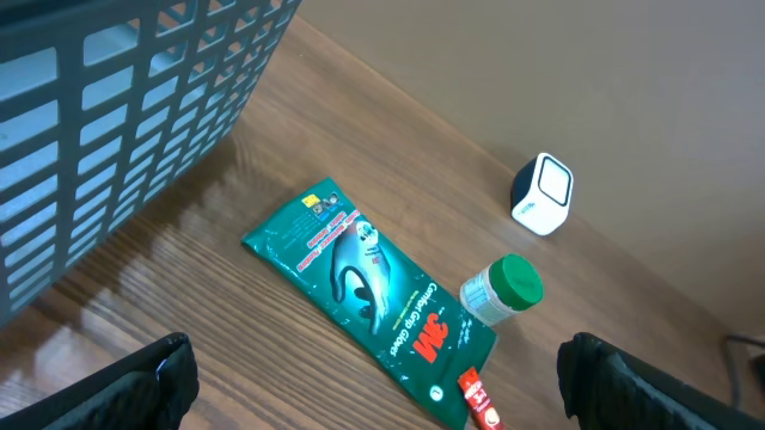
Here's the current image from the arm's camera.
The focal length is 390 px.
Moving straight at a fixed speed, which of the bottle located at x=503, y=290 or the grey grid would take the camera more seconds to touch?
The bottle.
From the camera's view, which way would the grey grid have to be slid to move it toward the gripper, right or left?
Right.
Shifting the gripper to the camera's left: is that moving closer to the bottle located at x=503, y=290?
No.
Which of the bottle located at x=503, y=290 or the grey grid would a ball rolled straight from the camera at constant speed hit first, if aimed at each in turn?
The grey grid.
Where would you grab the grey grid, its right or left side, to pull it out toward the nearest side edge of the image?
Left.
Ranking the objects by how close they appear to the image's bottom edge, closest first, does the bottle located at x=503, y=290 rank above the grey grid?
Yes.
